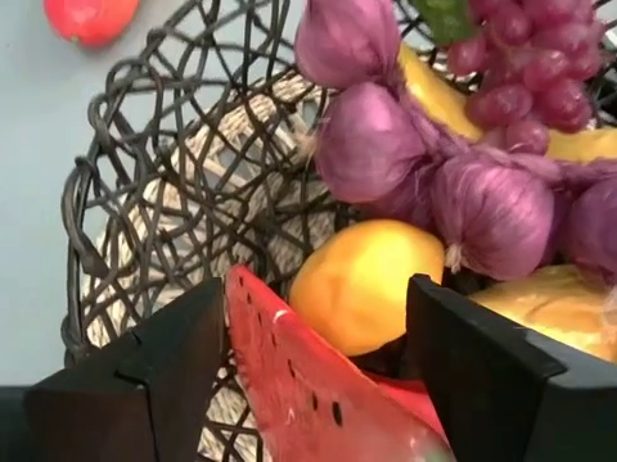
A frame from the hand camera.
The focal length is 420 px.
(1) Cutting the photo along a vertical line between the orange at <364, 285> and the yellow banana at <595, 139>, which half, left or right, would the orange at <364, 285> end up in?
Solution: left
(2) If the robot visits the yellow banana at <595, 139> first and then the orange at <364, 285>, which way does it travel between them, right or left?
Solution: left
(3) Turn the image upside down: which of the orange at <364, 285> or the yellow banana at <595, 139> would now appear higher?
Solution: the orange
